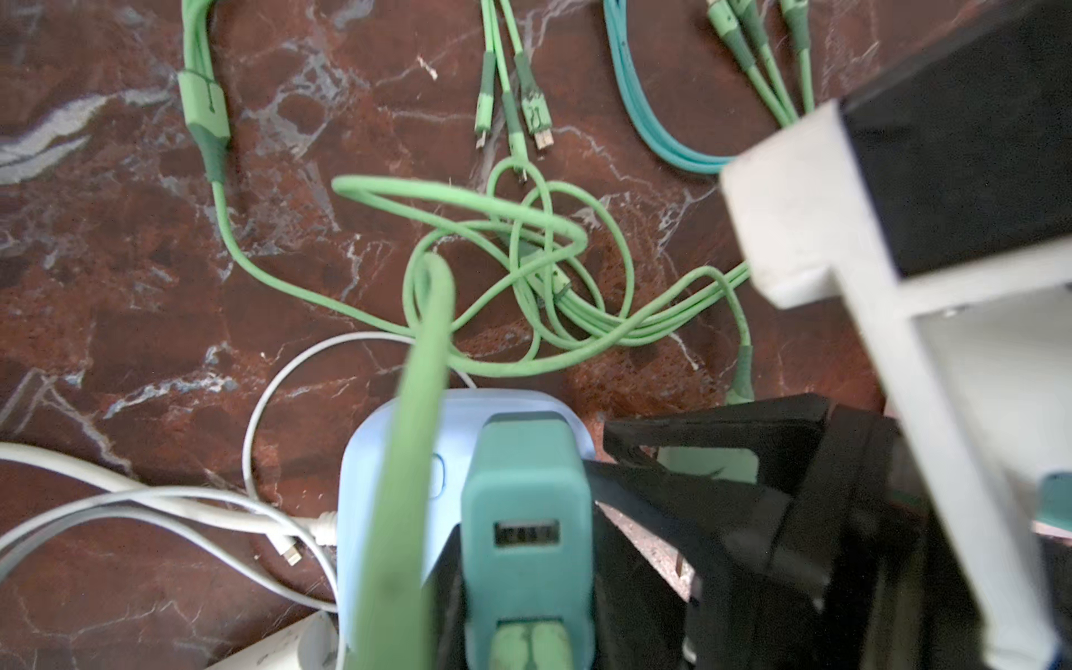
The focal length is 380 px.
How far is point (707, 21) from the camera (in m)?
0.183
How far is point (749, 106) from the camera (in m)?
0.184
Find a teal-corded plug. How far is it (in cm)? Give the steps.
Location: (526, 496)
Edges: (461, 543), (592, 540)
Size in pixels = sqrt((592 - 461)**2 + (543 - 540)**2) = 131 px
Real size ~ 2.5 cm
Distance = focal length * real size / size in pixels = 380 * 2.5 / 131 = 7.3 cm
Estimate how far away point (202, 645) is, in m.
0.167
